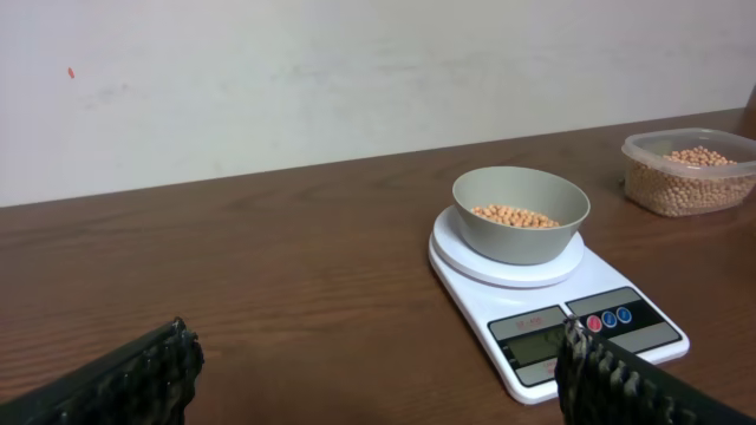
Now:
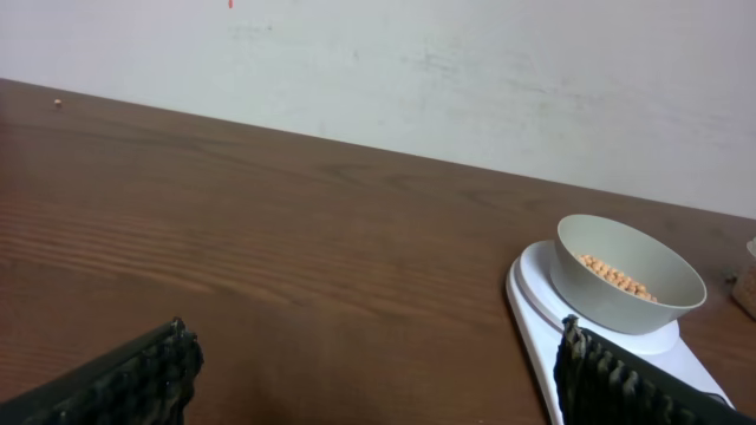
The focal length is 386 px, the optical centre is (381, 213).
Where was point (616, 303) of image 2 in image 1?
[523, 241]
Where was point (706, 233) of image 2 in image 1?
[595, 148]
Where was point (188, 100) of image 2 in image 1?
[63, 185]
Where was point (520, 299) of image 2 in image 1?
[442, 266]
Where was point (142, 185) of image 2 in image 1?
[30, 292]
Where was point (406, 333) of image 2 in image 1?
[346, 338]
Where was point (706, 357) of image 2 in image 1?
[616, 256]
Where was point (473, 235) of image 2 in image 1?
[390, 222]
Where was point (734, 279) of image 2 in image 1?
[623, 180]
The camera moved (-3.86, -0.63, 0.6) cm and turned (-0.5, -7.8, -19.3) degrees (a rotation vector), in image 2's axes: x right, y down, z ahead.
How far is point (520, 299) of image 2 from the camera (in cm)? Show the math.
In image 1: (442, 266)
Lens distortion: small
Corrected for the turn = (442, 266) rotated by (0.5, 7.8, 19.3) degrees = (475, 291)
Parallax in x = 475 - 520 = -45 px
Pixels from centre = 475 - 381 = 94 px
Depth = (focal length * move right - pixels from centre * move ahead) / parallax = (386 * (-3.86) - 94 * 0.6) / (-45) = (-1489.96 - 56.4) / (-45) = -1546.36 / (-45) = 34.4 cm
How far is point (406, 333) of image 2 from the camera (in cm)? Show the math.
In image 1: (346, 338)
Lens distortion: small
Corrected for the turn = (346, 338) rotated by (0.5, 7.8, 19.3) degrees = (359, 323)
Parallax in x = 359 - 406 = -47 px
Pixels from centre = 359 - 381 = -22 px
Depth = (focal length * move right - pixels from centre * move ahead) / parallax = (386 * (-3.86) - (-22) * 0.6) / (-47) = (-1489.96 - (-13.2)) / (-47) = -1476.76 / (-47) = 31.4 cm
